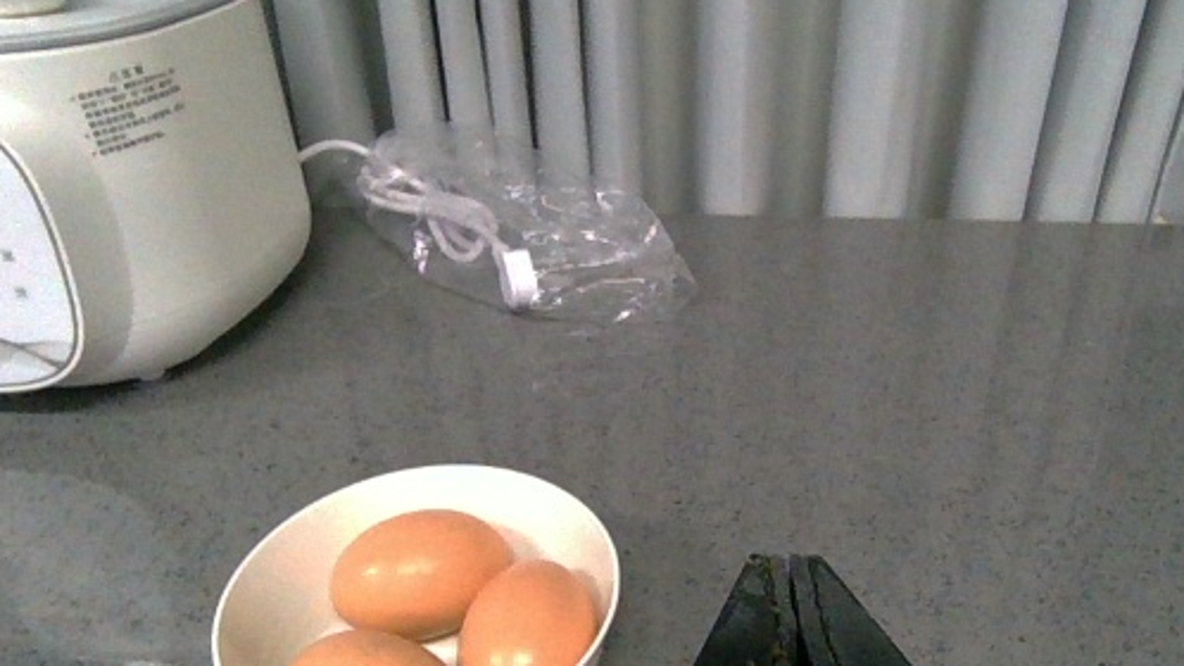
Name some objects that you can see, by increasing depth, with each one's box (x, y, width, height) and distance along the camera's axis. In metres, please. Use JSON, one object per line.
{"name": "brown egg", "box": [330, 509, 184, 131], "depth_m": 0.300}
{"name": "white cable in plastic bag", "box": [300, 128, 394, 195], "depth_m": 0.569}

